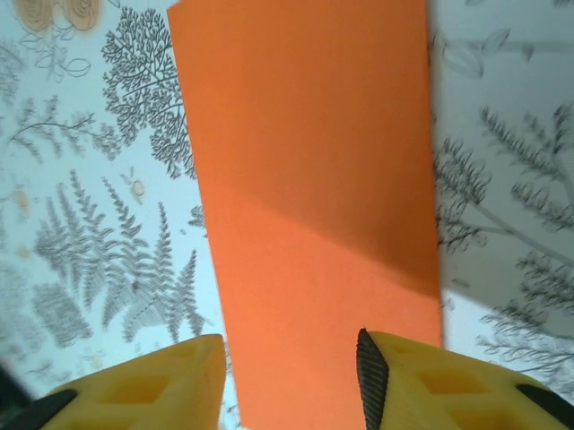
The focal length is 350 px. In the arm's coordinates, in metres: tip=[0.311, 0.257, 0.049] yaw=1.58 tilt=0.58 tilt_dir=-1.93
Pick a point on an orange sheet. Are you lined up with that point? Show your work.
Orange sheet: at (306, 93)
Going straight down, the gripper lands at: (348, 291)
Gap right in the picture ≈ -0.016 m
Gap up in the picture ≈ 0.069 m
Picture right, in the arm's axes = (cos(yaw), sin(yaw)) = (cos(1.58), sin(1.58)) = (-0.009, 1.000)
Picture up, in the arm's axes = (-sin(yaw), cos(yaw)) = (-1.000, -0.009)
Move = gap right × picture right + gap up × picture up = -0.016 × (-0.009, 1.000) + 0.069 × (-1.000, -0.009) = (-0.069, -0.017) m
Goal = tip + move = (0.311, 0.257) + (-0.069, -0.017) = (0.242, 0.240) m
Distance to move = √((-0.069)² + (-0.017)²) = 0.071 m
Lined up (within 0.02 m)? 0.071 ≥ 0.02, so no
